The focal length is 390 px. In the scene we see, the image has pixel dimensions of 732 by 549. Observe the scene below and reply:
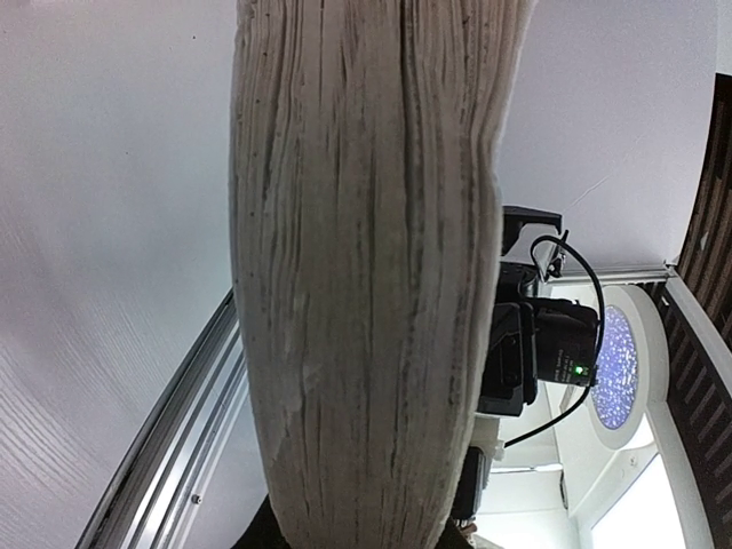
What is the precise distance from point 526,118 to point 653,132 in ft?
1.12

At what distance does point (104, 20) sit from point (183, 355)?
0.35 meters

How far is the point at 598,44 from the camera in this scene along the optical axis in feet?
1.99

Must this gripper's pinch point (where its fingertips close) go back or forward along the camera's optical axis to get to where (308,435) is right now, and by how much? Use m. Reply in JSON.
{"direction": "back", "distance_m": 0.037}

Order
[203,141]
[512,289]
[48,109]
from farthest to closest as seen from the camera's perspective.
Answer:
[203,141] > [512,289] > [48,109]

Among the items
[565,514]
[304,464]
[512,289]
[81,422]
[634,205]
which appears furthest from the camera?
[565,514]

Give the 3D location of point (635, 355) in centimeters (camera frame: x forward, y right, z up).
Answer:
(240.0, 213.4, -66.7)

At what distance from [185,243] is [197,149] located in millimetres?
113

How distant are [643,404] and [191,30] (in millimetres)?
3271

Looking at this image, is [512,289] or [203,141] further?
[203,141]

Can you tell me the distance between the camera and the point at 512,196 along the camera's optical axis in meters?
0.84

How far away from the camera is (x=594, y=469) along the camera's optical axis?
10.549ft

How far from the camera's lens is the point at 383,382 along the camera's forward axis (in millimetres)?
55

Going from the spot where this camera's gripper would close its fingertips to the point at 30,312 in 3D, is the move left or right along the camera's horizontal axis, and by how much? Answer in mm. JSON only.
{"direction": "left", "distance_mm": 228}

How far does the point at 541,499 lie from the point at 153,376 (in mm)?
4771

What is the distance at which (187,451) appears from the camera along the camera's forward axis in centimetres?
35.2

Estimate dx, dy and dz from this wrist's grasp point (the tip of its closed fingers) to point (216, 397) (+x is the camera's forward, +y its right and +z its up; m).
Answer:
(0.327, -0.163, -0.099)

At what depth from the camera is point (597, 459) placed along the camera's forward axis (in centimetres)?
319.3

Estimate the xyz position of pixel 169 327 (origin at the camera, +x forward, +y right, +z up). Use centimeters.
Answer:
(36.6, -19.1, -6.1)

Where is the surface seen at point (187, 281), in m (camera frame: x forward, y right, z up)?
(0.400, -0.185, -0.015)

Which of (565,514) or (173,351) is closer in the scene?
(173,351)

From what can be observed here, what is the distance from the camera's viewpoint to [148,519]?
0.28m

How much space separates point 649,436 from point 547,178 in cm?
293.7

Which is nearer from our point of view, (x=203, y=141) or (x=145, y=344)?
(x=145, y=344)

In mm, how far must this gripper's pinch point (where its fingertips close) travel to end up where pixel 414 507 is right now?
43

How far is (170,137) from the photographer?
0.37 meters

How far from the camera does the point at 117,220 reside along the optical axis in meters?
0.30
